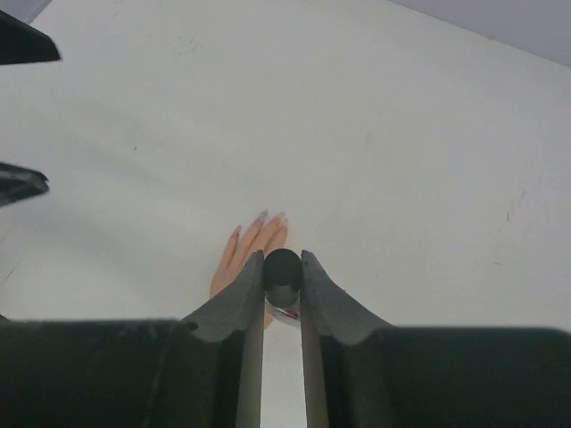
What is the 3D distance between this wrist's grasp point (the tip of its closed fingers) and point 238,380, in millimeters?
91

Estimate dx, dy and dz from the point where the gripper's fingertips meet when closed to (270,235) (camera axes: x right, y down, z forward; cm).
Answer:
(-1.9, 0.5, 29.9)

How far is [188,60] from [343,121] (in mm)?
266

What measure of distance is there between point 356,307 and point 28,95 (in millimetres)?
646

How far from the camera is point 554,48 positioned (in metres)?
0.530

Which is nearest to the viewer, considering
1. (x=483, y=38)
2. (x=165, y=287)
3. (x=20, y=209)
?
(x=165, y=287)

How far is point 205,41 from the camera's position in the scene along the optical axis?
56.1 cm

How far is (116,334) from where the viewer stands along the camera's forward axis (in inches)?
1.32

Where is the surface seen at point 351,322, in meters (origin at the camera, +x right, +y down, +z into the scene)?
(0.014, 0.023, 0.076)

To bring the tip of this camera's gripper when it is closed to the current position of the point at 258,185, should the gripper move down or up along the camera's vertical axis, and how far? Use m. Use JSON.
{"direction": "up", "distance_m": 0.063}

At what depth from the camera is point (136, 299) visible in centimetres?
43.8

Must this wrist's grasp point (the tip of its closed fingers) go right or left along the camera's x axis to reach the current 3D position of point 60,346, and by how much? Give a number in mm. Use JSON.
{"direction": "left", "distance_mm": 20}

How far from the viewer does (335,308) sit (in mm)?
86

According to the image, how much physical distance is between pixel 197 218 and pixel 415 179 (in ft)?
1.003

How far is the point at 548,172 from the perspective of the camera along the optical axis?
19.29 inches

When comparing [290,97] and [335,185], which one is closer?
[335,185]

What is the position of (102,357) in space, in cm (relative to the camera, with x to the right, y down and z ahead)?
(-1.7, 1.3, 3.2)

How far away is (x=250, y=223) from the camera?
468mm

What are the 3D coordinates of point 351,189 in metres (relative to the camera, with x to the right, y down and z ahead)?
(0.089, -0.040, 0.483)

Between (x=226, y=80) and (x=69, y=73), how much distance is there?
0.251m

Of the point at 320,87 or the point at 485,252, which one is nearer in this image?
the point at 485,252

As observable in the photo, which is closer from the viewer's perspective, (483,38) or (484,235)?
(484,235)

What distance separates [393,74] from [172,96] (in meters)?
0.344

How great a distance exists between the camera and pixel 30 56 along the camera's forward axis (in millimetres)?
195

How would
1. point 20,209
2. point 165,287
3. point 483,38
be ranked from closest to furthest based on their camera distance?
point 165,287 < point 20,209 < point 483,38

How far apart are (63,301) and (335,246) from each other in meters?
0.354

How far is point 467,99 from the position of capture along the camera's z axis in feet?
1.729
